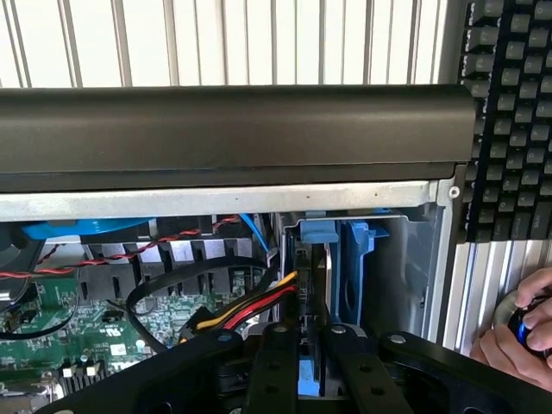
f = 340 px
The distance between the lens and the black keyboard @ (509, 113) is 10.9 inches.
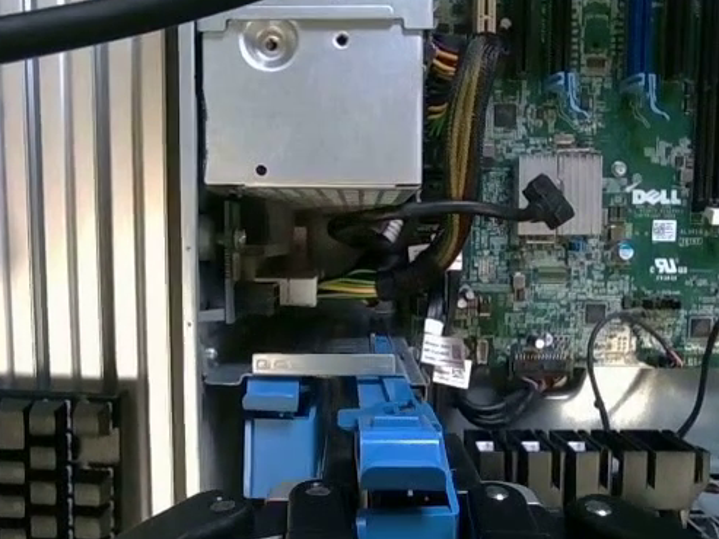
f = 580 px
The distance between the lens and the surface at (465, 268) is 12.4 inches.
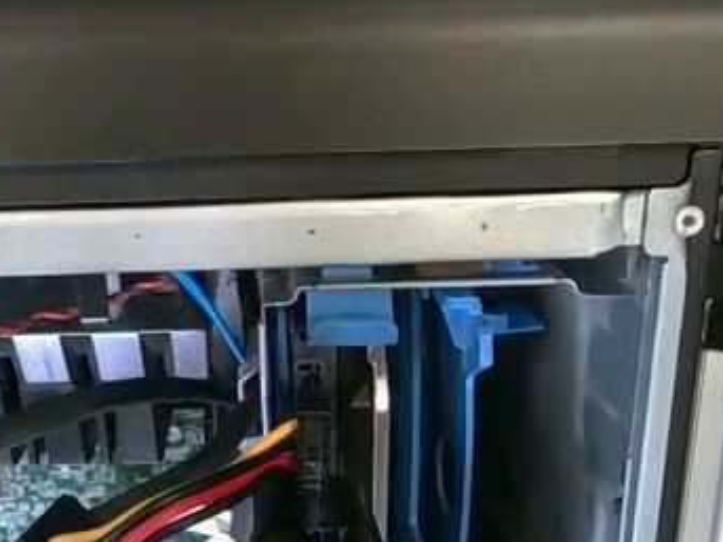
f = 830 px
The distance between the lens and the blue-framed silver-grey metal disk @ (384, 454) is 6.9 inches.
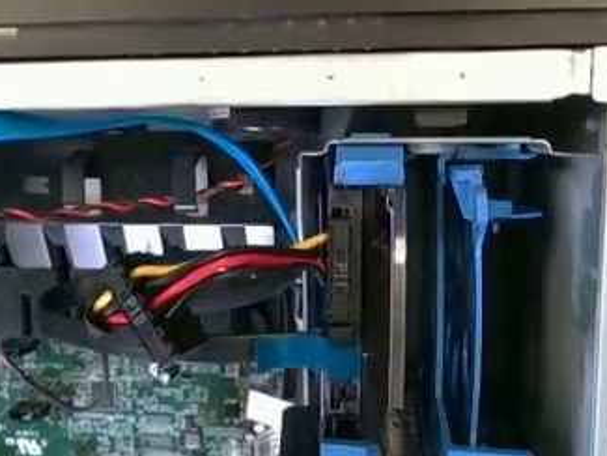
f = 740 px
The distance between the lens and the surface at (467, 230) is 8.0 inches.
